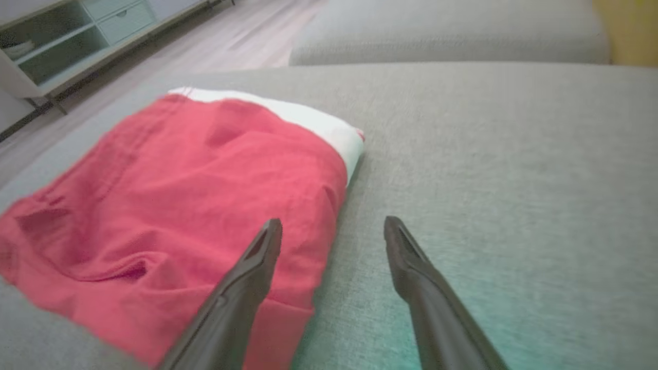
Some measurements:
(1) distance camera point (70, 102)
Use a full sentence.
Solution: As far as I can tell, point (70, 102) is 170.8 cm from the camera.
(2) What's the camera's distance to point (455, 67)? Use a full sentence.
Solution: Along the camera's viewing axis, point (455, 67) is 24.4 cm out.
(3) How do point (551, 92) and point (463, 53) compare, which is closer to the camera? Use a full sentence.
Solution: Of point (551, 92) and point (463, 53), the lower depth value goes to point (551, 92).
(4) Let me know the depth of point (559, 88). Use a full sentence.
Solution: In this image, the depth of point (559, 88) is roughly 19.1 cm.
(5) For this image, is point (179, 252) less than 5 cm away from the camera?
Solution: no
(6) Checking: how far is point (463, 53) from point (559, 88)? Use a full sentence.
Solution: The estimated distance from point (559, 88) to point (463, 53) is 24.9 cm.
